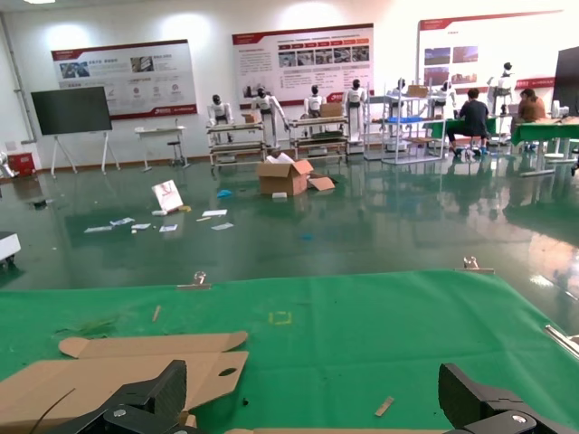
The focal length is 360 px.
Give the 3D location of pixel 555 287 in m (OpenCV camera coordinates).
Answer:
(1.671, 0.435, 2.214)

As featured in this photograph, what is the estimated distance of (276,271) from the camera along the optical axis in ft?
8.455

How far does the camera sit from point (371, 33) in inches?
245.88

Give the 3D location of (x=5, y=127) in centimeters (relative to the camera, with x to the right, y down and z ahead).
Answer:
(-471.3, -152.4, 578.2)

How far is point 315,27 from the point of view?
20.210ft

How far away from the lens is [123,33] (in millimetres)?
5970

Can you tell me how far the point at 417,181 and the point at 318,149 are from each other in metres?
2.156

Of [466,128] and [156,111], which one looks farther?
[156,111]

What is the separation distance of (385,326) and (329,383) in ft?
0.522

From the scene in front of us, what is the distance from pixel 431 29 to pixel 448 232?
449.7 cm

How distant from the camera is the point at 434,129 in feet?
20.029

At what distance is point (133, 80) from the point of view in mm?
6183

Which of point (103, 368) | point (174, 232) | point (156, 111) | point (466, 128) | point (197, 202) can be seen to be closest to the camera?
point (103, 368)

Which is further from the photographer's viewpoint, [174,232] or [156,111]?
[156,111]

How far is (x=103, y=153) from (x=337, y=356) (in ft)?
23.067

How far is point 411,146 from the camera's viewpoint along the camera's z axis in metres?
6.945

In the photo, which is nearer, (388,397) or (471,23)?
(388,397)

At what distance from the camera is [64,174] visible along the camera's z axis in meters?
6.502

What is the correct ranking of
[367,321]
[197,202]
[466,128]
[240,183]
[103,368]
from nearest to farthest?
[103,368]
[367,321]
[197,202]
[240,183]
[466,128]

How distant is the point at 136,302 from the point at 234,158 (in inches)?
231.13

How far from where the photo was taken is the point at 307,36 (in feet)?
20.325

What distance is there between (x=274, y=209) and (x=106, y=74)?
172.77 inches

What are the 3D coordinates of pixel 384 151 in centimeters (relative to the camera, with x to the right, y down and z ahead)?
(176.0, -127.9, 667.7)
